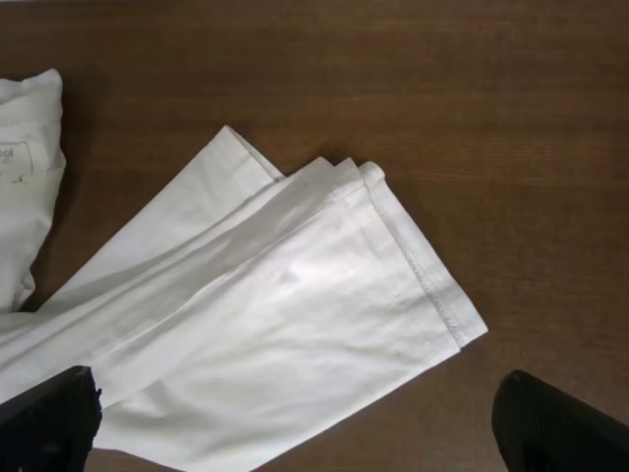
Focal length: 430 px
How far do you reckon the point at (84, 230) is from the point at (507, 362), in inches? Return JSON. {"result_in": 12.3}
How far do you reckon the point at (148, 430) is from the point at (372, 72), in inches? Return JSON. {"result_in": 11.7}
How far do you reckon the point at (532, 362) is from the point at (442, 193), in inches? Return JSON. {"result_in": 4.7}
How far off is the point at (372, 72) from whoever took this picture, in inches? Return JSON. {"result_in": 12.5}
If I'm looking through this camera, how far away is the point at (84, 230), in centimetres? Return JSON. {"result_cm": 31.7}
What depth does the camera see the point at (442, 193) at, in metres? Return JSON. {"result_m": 0.294}
